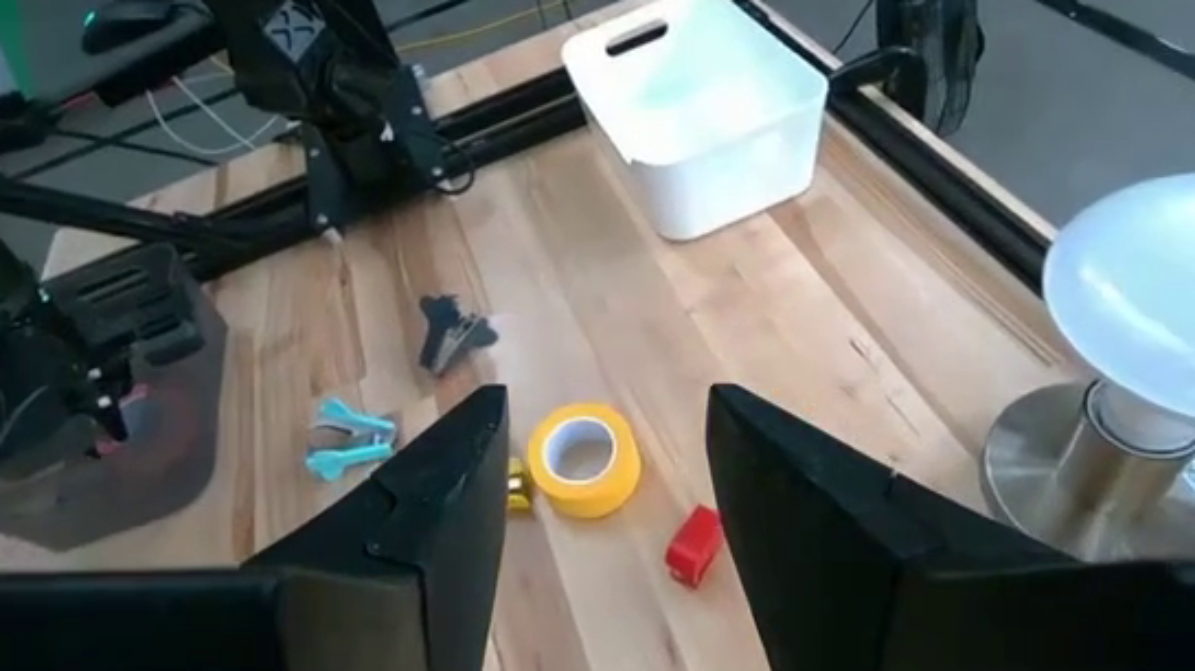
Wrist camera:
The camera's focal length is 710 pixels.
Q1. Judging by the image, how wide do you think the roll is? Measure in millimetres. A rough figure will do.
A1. Looks like 58 mm.

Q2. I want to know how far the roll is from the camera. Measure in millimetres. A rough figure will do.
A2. Its depth is about 414 mm.

